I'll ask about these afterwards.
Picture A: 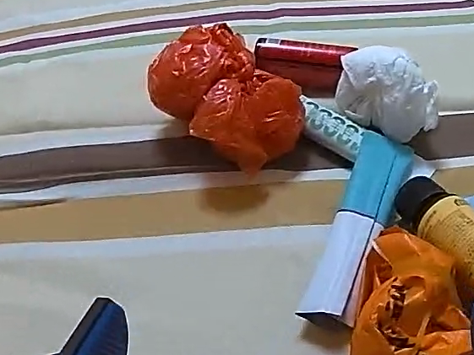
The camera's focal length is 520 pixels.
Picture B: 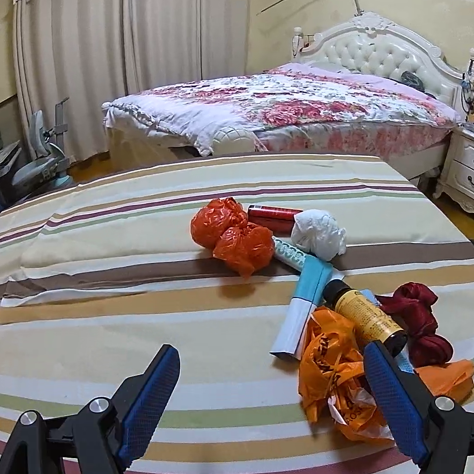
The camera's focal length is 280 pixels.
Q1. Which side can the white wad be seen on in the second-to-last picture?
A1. Right

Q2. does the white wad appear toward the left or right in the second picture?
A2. Right

